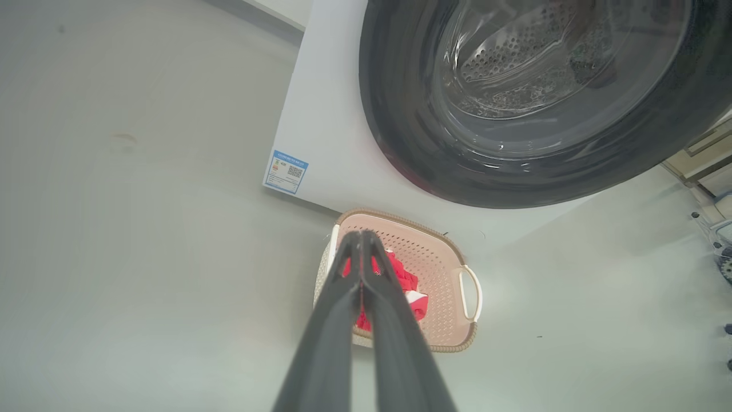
1. Camera-wise, pixel (567, 163) or pixel (203, 276), which is closer?
Pixel (567, 163).
2. Guess how far pixel (545, 380) is from the lens. (Unit: millimeters)
Roughly 712 millimeters.
3. What's the depth to pixel (599, 96) in millimeters?
Roughly 384 millimeters.
4. Not the pixel distance, the real one: how far is pixel (415, 298) from pixel (629, 361) in millimeters?
Roughly 993 millimeters.
5. what depth is pixel (415, 298) at
(Unit: millimeters)
Roughly 516 millimeters.
6. From the camera, how far is pixel (98, 364) in millimeters?
Roughly 373 millimeters.
7. Under 720 millimeters from the camera, pixel (629, 361)? (yes/no)
No.
